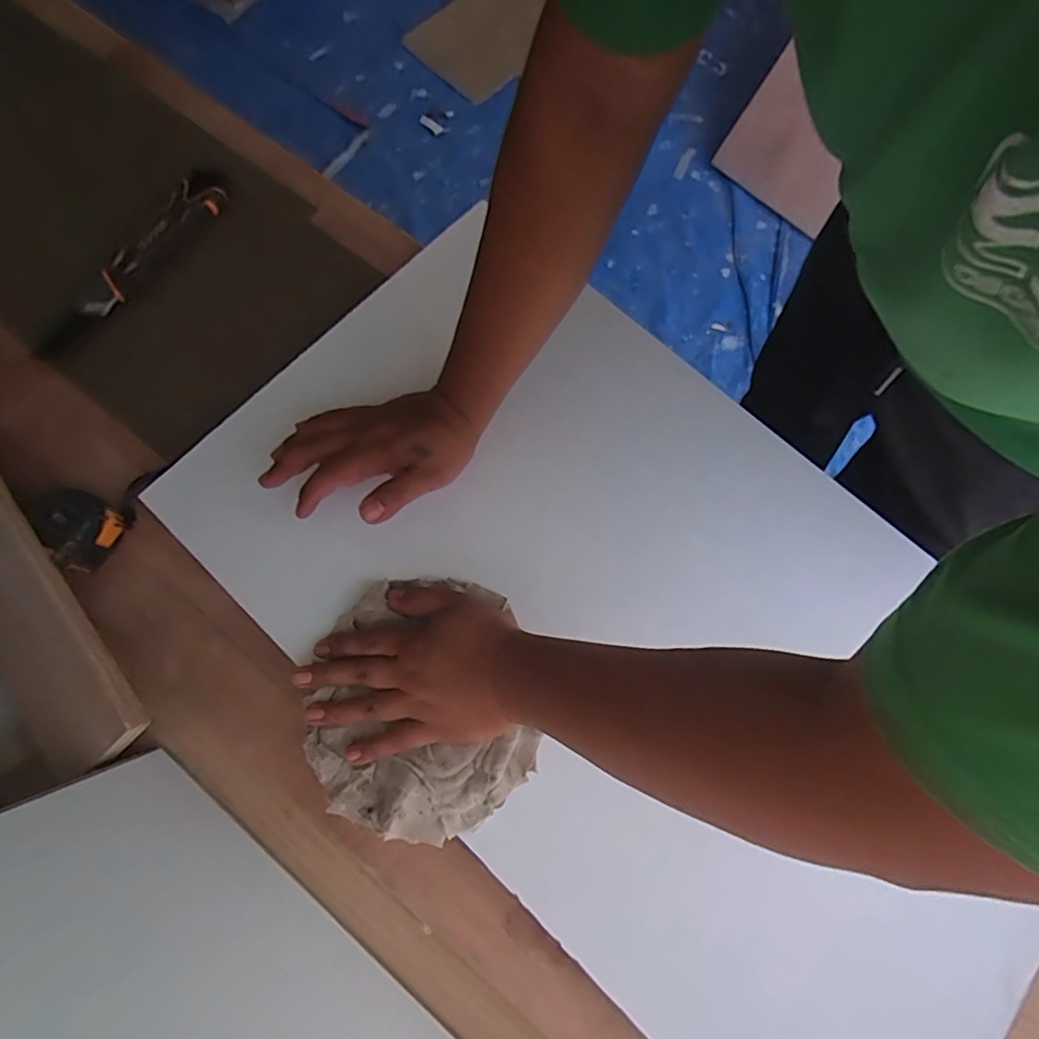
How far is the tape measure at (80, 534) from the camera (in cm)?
47.7
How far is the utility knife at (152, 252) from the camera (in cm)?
54.8
